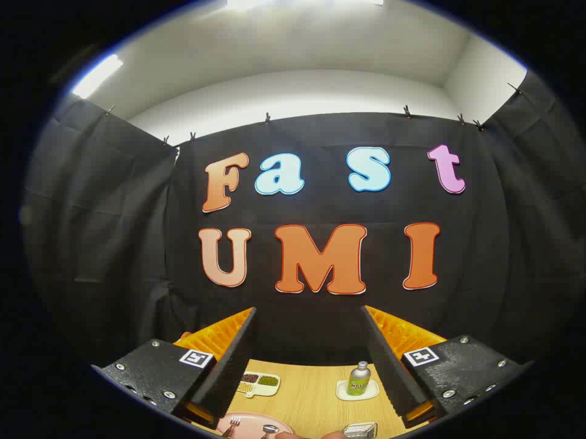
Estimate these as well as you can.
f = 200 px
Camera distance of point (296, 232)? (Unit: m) 0.799 metres.
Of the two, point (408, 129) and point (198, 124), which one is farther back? Point (198, 124).
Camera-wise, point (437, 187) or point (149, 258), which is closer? Point (437, 187).
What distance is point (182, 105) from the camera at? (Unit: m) 1.300 metres.
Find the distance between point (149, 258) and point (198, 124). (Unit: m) 1.062 metres.
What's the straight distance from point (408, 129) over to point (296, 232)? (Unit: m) 0.788 metres.
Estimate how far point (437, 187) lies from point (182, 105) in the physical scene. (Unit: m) 2.008 metres.
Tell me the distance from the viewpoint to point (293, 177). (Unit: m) 0.864 metres.
